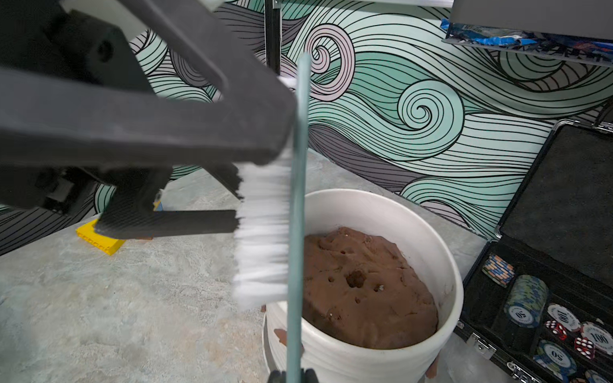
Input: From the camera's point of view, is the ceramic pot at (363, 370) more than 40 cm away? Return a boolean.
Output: False
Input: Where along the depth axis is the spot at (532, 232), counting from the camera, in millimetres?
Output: About 504 mm from the camera.
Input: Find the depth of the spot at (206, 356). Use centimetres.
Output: Roughly 34.6 cm.
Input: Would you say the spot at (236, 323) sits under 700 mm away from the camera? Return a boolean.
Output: True
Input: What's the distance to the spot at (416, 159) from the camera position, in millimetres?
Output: 642 mm from the camera.
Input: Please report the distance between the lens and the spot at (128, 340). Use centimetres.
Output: Approximately 34.8 cm.
